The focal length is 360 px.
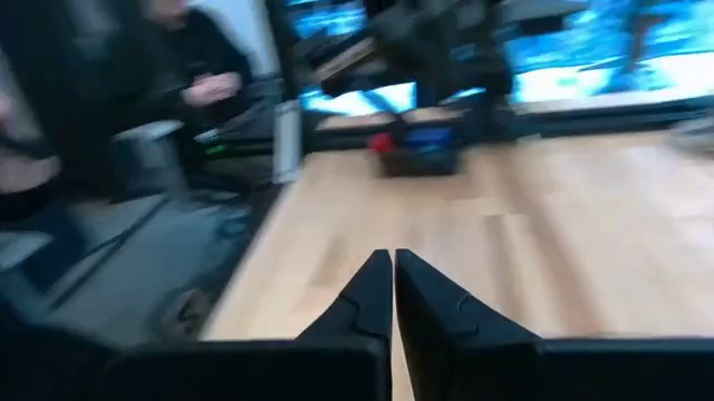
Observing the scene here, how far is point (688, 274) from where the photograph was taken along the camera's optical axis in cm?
36.4

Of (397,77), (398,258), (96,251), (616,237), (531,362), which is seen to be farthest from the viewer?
(96,251)

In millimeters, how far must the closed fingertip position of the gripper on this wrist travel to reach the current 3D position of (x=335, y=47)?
222

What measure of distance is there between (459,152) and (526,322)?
308 mm

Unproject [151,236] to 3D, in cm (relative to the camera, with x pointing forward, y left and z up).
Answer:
(200.8, 119.7, -20.4)

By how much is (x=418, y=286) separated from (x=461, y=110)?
2.263 feet

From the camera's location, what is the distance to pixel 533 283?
1.254 ft

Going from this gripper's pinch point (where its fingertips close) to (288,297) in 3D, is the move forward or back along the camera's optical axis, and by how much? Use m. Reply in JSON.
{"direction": "forward", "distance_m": 0.305}

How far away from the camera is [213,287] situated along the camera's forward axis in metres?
0.433

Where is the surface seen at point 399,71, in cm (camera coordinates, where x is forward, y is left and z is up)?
(27.7, -2.7, 9.9)

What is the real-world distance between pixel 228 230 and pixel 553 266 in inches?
69.75

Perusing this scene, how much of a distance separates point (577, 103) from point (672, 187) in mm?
298

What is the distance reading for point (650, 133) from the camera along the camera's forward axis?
599mm

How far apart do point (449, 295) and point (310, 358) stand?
0.045 m

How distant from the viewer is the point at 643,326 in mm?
325

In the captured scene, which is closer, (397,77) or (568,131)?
(397,77)

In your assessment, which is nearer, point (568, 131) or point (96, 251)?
point (568, 131)

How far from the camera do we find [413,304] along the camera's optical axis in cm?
8.0

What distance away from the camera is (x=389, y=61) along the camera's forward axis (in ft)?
0.895

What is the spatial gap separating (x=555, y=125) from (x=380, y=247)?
1.354 feet

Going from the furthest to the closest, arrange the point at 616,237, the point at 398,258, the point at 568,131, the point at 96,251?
the point at 96,251 > the point at 568,131 > the point at 616,237 > the point at 398,258

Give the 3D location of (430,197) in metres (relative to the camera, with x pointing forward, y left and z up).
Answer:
(0.541, -0.098, 0.004)

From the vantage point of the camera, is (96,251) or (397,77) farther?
(96,251)

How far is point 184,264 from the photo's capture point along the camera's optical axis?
1756mm

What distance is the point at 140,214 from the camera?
222.6 centimetres

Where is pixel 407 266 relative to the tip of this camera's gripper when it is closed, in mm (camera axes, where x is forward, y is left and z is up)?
(-18, 0, 2)

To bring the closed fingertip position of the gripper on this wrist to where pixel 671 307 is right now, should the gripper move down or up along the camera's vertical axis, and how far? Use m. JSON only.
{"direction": "down", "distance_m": 0.083}
